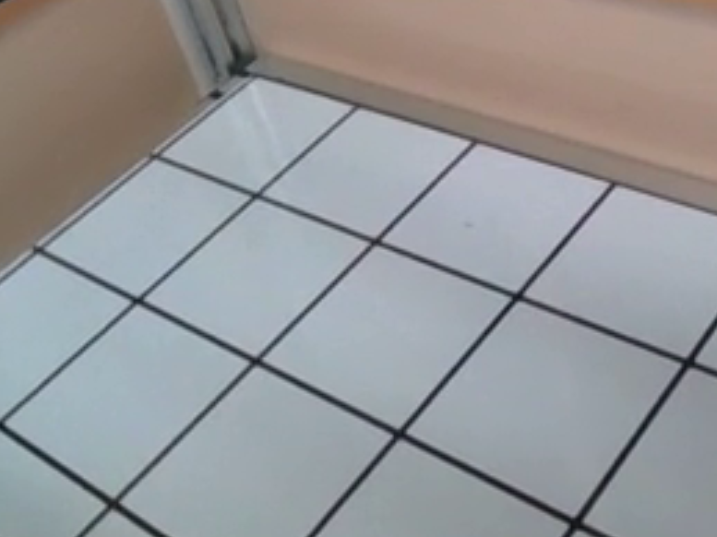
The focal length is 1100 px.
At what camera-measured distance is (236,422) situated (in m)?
0.558

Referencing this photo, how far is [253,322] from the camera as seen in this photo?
0.607m

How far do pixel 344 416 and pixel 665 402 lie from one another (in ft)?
0.509

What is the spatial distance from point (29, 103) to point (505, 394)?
1.372ft

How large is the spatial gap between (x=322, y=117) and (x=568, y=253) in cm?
22.5

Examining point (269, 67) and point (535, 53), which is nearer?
point (535, 53)

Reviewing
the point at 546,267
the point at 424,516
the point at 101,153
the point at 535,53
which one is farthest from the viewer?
the point at 101,153

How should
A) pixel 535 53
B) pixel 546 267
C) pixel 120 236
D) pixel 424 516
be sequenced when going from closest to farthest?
pixel 424 516, pixel 546 267, pixel 535 53, pixel 120 236

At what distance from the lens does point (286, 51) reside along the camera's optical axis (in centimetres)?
82.9

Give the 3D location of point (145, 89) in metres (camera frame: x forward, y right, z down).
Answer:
(0.831, -0.156, -0.133)

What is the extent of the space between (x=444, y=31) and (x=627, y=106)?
0.135 metres

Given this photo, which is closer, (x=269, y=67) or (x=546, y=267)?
(x=546, y=267)

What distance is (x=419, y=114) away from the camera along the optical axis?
714mm

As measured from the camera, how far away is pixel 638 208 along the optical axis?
592mm

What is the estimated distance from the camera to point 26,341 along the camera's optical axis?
2.118 feet

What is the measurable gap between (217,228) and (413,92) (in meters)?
0.172

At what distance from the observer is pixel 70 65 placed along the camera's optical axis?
2.564 feet

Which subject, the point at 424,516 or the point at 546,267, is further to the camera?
the point at 546,267

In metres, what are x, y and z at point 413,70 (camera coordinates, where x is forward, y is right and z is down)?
(0.739, 0.038, -0.134)

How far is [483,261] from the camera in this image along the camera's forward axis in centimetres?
59.4

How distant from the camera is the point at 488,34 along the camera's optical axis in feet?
2.183

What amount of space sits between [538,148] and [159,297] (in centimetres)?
24.0

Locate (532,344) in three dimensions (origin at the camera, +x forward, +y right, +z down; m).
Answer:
(0.543, 0.088, 0.038)
